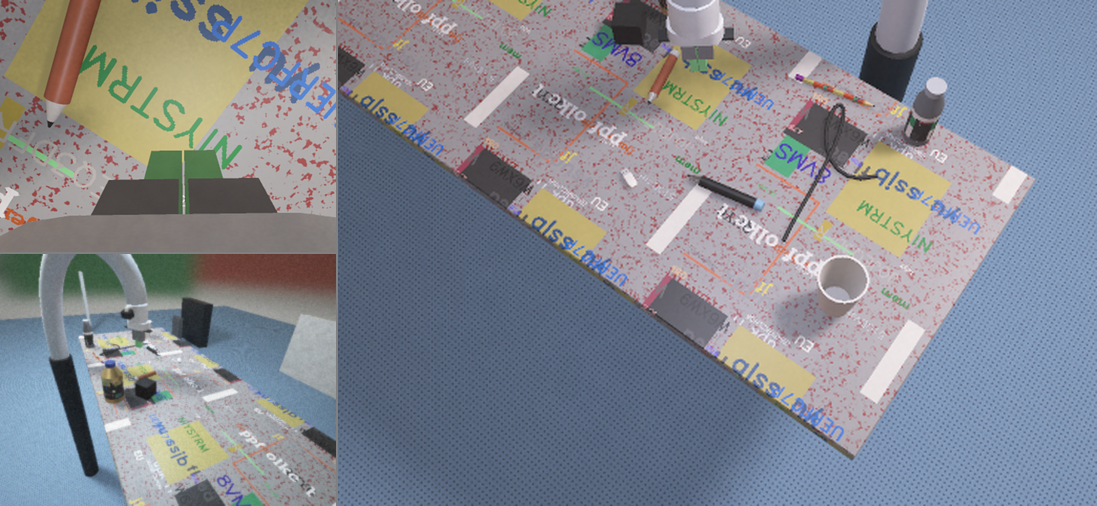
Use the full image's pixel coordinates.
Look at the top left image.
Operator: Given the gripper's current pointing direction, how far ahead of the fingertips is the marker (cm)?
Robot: 7.5cm
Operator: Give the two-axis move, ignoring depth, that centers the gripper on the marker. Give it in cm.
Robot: left by 6.8cm, then up by 4.1cm
